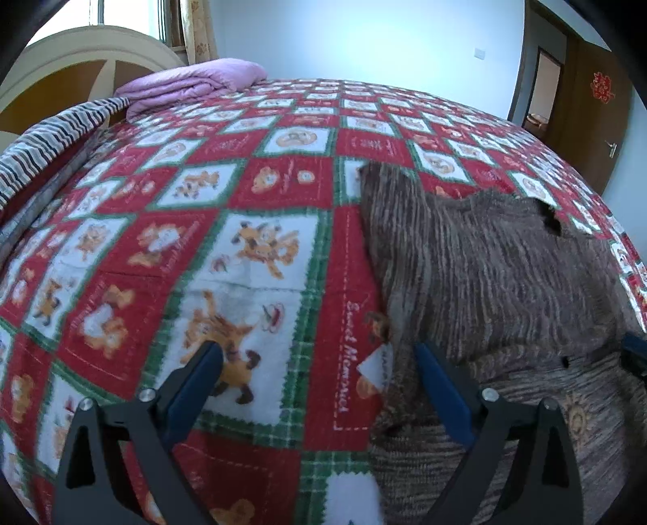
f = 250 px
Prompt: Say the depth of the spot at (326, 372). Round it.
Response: Approximately 11 centimetres.

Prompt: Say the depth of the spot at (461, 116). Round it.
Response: Approximately 54 centimetres.

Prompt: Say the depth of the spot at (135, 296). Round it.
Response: Approximately 13 centimetres.

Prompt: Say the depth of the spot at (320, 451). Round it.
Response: Approximately 9 centimetres.

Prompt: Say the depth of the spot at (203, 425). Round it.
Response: Approximately 9 centimetres.

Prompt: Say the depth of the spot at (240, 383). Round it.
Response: Approximately 10 centimetres.

